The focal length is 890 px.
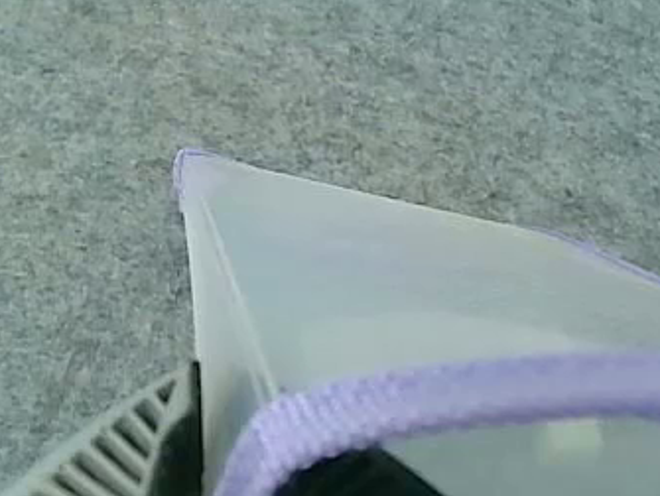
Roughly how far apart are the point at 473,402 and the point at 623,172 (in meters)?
0.273

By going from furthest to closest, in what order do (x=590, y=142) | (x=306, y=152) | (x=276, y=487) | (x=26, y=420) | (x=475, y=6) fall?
(x=475, y=6) → (x=590, y=142) → (x=306, y=152) → (x=26, y=420) → (x=276, y=487)

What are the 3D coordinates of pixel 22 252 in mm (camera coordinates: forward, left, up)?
(288, 101, -2)

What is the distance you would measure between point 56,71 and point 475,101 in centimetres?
16.5

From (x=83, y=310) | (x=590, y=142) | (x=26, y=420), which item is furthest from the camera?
(x=590, y=142)

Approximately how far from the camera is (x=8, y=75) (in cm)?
32.9

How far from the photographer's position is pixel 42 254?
28.9 centimetres

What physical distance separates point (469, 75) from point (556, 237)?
0.082 metres

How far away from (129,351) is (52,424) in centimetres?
3.2

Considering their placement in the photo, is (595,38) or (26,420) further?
(595,38)

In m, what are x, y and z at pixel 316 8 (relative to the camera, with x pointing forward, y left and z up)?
(0.377, 0.006, 0.101)

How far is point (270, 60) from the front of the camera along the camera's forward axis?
0.355 m

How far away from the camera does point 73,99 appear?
32.8 cm

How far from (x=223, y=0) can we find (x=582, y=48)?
0.508ft

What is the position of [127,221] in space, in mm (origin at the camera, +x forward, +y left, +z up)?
(302, 70, 9)

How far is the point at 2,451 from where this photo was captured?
252 mm

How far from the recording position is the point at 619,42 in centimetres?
39.6

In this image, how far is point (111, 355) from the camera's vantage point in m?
0.274

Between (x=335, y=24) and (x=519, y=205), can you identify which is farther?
(x=335, y=24)

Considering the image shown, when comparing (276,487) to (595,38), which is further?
(595,38)

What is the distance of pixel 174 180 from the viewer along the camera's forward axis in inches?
12.36

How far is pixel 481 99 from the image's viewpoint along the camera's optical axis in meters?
0.362

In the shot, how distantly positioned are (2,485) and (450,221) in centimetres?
17.2
